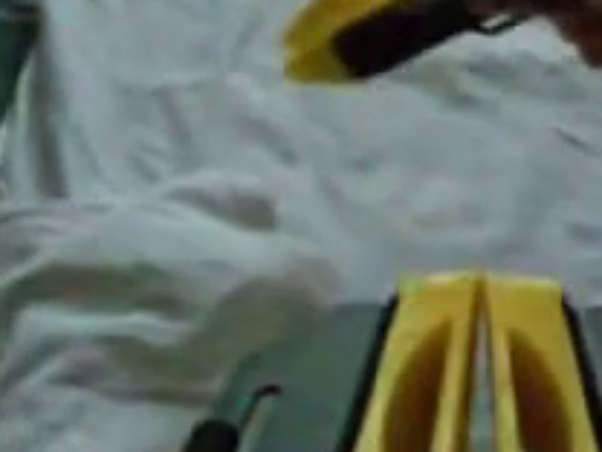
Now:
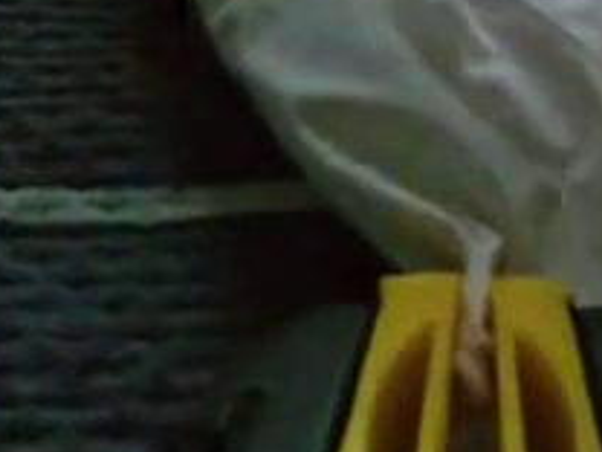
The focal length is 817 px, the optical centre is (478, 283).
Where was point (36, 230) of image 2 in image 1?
out of view
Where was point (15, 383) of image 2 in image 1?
out of view
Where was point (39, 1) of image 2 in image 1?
out of view
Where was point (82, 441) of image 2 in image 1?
out of view
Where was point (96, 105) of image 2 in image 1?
out of view
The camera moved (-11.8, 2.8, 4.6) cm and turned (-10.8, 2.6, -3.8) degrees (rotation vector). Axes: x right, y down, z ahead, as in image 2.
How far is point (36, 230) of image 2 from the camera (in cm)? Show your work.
In image 1: out of view, so can't triangulate
Depth ≈ 21.9 cm
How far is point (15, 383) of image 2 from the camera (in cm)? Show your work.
In image 1: out of view, so can't triangulate
Depth ≈ 19.4 cm
